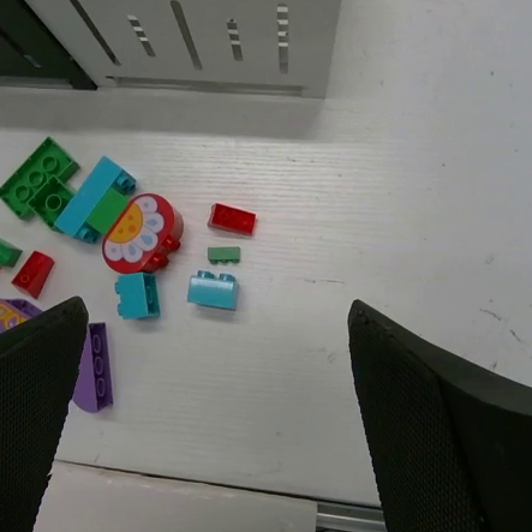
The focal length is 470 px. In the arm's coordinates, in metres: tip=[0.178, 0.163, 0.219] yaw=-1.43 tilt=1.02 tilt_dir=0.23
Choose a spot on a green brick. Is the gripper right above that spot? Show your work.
Green brick: pixel (113, 203)
Where the gripper would land: (266, 316)
Error right in the picture ≈ -0.110 m
Error up in the picture ≈ 0.080 m
Picture right, in the arm's axes = (cos(yaw), sin(yaw)) = (cos(-1.43), sin(-1.43)) = (0.140, -0.990)
Picture up, in the arm's axes = (-sin(yaw), cos(yaw)) = (0.990, 0.140)
Move = error right * picture right + error up * picture up = -0.110 * (0.140, -0.990) + 0.080 * (0.990, 0.140) = (0.064, 0.120) m
New position = tip + move = (0.178, 0.163) + (0.064, 0.120) = (0.242, 0.283) m
Length of the move = sqrt(0.064^2 + 0.120^2) = 0.136 m
Lined up (within 0.02 m)? 0.136 >= 0.02, so no
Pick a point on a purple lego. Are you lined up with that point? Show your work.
Purple lego: pixel (93, 395)
Where the gripper would land: (266, 316)
Error right in the picture ≈ -0.120 m
Error up in the picture ≈ -0.058 m
Picture right, in the arm's axes = (cos(yaw), sin(yaw)) = (cos(-1.43), sin(-1.43)) = (0.140, -0.990)
Picture up, in the arm's axes = (-sin(yaw), cos(yaw)) = (0.990, 0.140)
Move = error right * picture right + error up * picture up = -0.120 * (0.140, -0.990) + (-0.058) * (0.990, 0.140) = (-0.074, 0.111) m
New position = tip + move = (0.178, 0.163) + (-0.074, 0.111) = (0.104, 0.274) m
Length of the move = sqrt((-0.074)^2 + 0.111^2) = 0.133 m
Lined up (within 0.02 m)? 0.133 >= 0.02, so no
